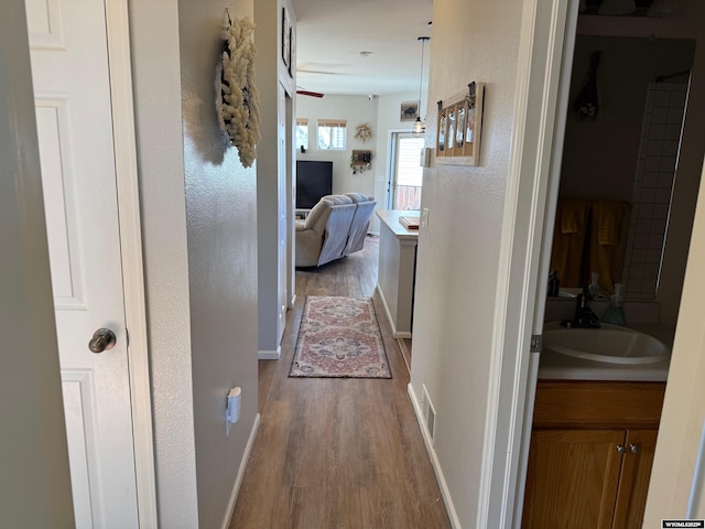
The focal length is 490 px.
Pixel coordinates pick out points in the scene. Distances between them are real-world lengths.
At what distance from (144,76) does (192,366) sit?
2.61ft

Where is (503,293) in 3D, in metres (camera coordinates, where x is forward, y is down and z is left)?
(1.45, 0.09, -0.44)

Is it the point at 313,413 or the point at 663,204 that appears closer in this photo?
the point at 663,204

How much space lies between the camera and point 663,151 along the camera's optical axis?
194cm

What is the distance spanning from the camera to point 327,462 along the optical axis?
238 centimetres

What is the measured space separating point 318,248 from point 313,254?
11 centimetres

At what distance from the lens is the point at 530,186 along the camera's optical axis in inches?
53.4

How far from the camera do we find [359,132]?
937 cm

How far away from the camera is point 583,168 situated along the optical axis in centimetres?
195

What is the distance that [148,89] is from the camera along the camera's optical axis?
127 cm

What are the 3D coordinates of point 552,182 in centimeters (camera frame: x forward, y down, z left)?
(136, -23, -55)

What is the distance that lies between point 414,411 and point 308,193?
7.05 metres

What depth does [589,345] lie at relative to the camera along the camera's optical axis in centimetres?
192

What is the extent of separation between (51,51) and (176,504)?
4.32 ft

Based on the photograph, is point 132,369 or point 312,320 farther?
point 312,320

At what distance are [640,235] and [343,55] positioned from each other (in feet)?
15.0

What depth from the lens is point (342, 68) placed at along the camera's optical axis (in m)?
6.60

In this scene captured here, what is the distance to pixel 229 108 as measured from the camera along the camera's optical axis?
5.10ft

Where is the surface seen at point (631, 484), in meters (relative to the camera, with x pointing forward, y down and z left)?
(1.66, 0.74, -0.94)

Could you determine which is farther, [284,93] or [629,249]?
[284,93]

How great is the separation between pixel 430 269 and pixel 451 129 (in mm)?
764

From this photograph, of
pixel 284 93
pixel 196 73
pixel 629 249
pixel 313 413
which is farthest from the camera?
pixel 284 93

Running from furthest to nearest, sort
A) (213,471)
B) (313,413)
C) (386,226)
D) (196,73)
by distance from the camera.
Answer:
1. (386,226)
2. (313,413)
3. (213,471)
4. (196,73)
